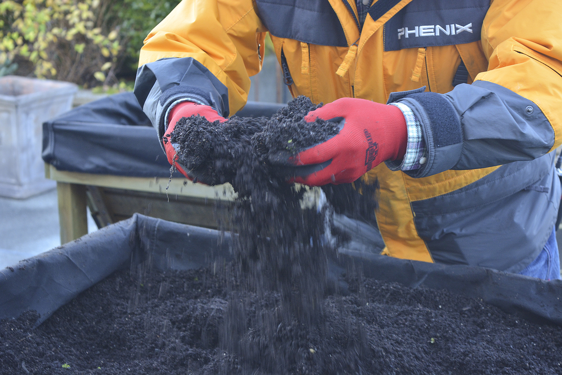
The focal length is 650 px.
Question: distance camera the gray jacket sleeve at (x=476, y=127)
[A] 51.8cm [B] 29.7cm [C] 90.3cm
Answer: C

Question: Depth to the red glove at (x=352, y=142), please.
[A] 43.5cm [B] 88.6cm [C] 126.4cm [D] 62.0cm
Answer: B

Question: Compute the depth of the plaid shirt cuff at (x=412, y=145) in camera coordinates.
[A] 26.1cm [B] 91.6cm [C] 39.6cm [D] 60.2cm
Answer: B

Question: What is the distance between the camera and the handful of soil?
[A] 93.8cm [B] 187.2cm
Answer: A

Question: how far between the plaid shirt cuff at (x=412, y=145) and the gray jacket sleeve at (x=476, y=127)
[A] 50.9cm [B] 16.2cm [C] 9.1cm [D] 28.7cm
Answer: C

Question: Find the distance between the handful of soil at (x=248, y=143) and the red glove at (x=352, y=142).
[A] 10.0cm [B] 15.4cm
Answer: B

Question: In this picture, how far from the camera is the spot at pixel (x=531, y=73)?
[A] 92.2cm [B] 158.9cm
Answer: A

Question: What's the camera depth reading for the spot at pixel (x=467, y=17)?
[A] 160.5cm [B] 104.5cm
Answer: B

